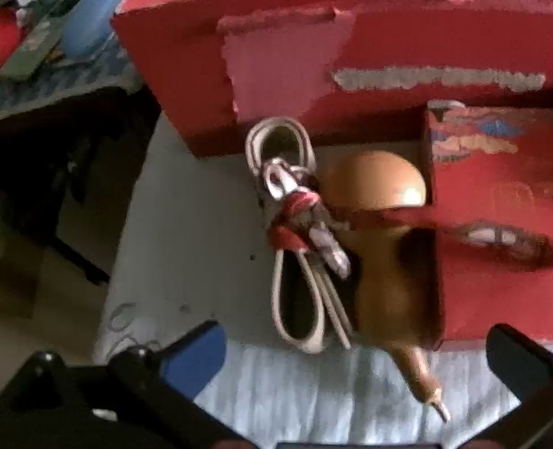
Prompt: Guess how far the brown gourd seen at (384, 244) is from the lens.
A. 49 centimetres
B. 32 centimetres
C. 20 centimetres
Response: C

Prompt: Is it the side shelf seen at (41, 93) or the spot at pixel (10, 286) that's closer to the camera?
A. the side shelf seen at (41, 93)
B. the spot at pixel (10, 286)
Response: A

Prompt: Checking: how far is the large open red carton seen at (404, 55) from my camera right now?
A. 38 centimetres
B. 19 centimetres
Response: B

Prompt: I want to know how far the small red box seen at (515, 303) is from the camera.
A. 9 centimetres
B. 31 centimetres
C. 59 centimetres
D. 16 centimetres
Response: D

Prompt: Looking at this photo, what's the depth of the spot at pixel (188, 178)?
A. 18 centimetres
B. 29 centimetres
Response: B

Prompt: Is the spot at pixel (10, 105) less than 20 centimetres out from the lens?
A. Yes
B. No
Response: B

